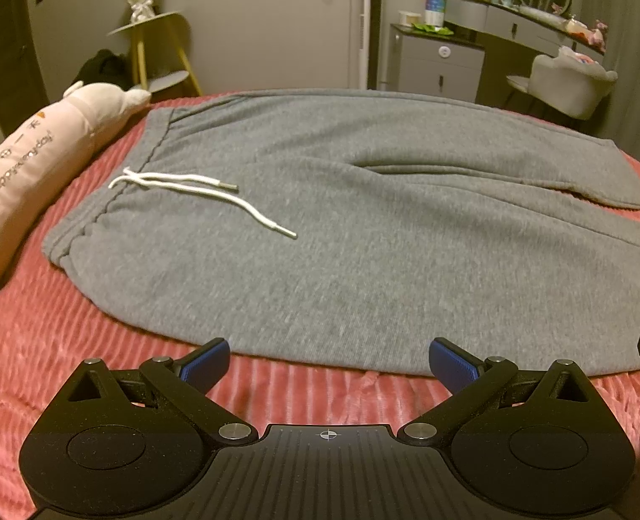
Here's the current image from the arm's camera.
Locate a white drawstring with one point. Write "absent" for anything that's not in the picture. x=192, y=188
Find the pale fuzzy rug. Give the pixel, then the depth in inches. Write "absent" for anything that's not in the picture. absent
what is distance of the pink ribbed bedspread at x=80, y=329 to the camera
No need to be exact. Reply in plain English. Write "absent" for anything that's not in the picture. The camera is 9 inches from the pink ribbed bedspread at x=80, y=329.
